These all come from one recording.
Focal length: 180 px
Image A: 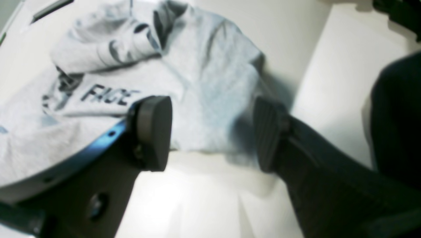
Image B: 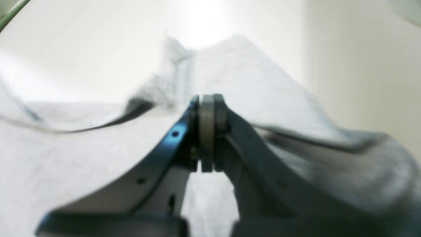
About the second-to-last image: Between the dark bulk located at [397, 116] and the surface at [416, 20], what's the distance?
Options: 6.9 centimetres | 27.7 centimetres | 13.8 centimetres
13.8 centimetres
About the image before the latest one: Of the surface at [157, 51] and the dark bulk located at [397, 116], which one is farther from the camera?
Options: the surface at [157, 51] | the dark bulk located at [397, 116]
the surface at [157, 51]
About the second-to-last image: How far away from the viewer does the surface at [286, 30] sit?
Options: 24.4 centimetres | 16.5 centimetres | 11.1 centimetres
24.4 centimetres
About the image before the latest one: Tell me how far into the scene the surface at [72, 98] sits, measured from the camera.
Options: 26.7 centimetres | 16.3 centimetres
26.7 centimetres
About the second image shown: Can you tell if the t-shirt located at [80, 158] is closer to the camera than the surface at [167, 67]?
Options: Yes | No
Yes
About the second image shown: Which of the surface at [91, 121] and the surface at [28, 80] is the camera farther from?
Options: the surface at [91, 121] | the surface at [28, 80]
the surface at [28, 80]
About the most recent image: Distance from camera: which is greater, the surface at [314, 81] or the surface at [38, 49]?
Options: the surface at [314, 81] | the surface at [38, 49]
the surface at [38, 49]
